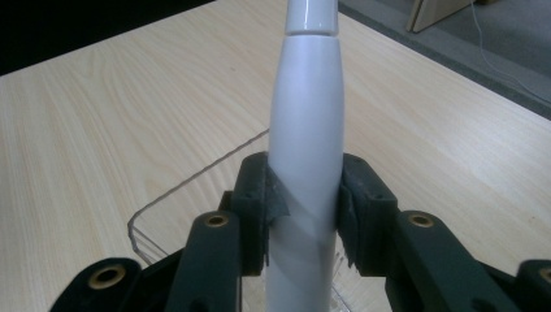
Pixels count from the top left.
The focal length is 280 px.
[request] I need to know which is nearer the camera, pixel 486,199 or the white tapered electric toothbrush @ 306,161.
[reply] The white tapered electric toothbrush @ 306,161.
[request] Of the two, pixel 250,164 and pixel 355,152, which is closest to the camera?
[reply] Pixel 250,164.
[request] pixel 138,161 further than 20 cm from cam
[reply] Yes.
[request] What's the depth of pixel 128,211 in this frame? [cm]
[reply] Around 24.4 cm.
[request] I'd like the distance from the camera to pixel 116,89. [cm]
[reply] Around 34.4 cm.
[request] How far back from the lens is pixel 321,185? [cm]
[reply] Around 8.8 cm.
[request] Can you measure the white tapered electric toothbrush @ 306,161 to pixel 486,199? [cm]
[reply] Around 22.6 cm.
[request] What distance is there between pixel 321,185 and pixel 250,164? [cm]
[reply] Around 2.4 cm.
